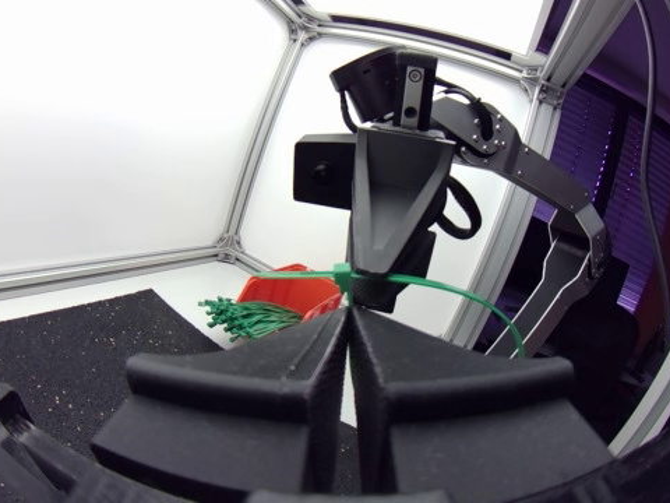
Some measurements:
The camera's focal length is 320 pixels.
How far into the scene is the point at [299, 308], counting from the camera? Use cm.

Roughly 75.7 cm

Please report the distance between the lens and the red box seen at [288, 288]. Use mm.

Roughly 751 mm

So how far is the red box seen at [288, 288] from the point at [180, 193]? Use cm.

Roughly 37.2 cm

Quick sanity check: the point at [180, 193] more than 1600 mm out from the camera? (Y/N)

N

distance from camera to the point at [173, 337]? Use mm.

Roughly 502 mm

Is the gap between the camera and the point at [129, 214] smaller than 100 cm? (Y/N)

Y

